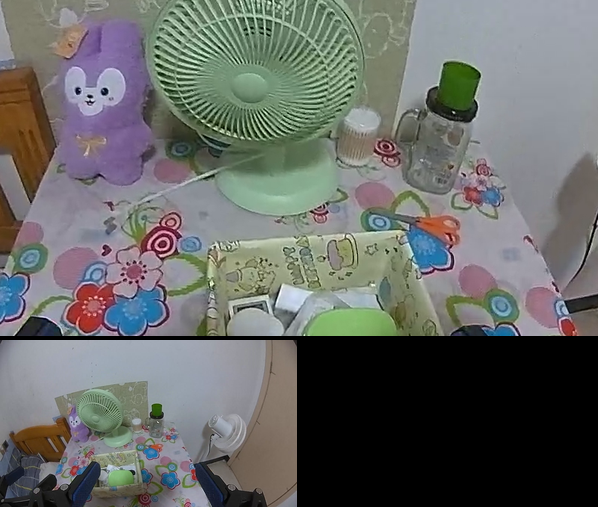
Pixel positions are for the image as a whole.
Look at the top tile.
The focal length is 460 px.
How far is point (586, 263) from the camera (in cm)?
108.0
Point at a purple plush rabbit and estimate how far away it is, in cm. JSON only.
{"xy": [103, 109], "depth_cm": 58.0}
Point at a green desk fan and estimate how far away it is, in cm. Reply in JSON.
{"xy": [257, 88], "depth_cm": 42.6}
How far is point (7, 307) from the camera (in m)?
0.479
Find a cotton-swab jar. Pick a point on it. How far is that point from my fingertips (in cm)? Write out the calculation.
Where the fingertips would meet: at (250, 310), depth ~ 13.1 cm
Cotton-swab jar: at (359, 136), depth ~ 64.0 cm
Forward = object depth - fingertip depth = 64.0 - 13.1 = 50.9 cm
Right of the fingertips ~ 15.6 cm
Down from the fingertips ~ -11.2 cm
Straight-line distance = sqrt(forward**2 + right**2 + down**2) = sqrt(50.9**2 + 15.6**2 + (-11.2)**2) = 54.4 cm
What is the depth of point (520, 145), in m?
0.762
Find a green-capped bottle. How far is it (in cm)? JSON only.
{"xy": [444, 139], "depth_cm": 56.9}
